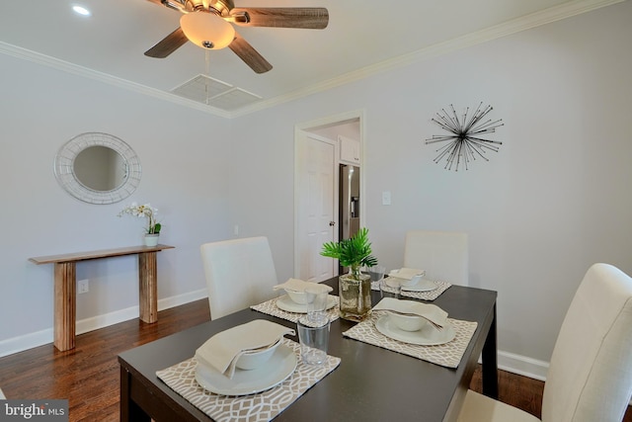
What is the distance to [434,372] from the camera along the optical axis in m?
0.78

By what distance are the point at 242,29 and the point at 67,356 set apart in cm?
285

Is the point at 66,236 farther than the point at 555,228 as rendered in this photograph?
Yes

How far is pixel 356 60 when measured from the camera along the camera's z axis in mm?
2531

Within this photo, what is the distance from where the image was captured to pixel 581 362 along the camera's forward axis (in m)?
0.70

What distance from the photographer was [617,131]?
174 cm

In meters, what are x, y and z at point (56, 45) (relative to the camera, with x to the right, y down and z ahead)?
(-2.07, -1.32, 2.28)

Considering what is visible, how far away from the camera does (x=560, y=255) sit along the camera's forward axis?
6.21 feet

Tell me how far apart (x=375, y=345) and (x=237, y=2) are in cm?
208

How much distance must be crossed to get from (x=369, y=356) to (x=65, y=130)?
322cm

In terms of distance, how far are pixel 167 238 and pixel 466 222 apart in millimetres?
3107

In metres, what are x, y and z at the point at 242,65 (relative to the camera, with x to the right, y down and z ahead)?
(-0.67, -1.33, 2.62)

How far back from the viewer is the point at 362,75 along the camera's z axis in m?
2.71

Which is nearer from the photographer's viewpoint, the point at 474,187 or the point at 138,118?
the point at 474,187

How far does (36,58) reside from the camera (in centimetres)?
240

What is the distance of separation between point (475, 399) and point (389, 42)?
2364 mm

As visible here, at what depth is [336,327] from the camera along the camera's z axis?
1.08 meters

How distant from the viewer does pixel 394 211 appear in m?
2.55

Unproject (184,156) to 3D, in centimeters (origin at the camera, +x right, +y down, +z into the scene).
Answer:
(-160, -66, 346)

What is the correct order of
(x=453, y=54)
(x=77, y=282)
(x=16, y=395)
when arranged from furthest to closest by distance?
1. (x=77, y=282)
2. (x=453, y=54)
3. (x=16, y=395)

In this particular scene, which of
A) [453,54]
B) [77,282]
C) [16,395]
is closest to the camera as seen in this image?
[16,395]

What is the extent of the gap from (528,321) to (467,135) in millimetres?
1407
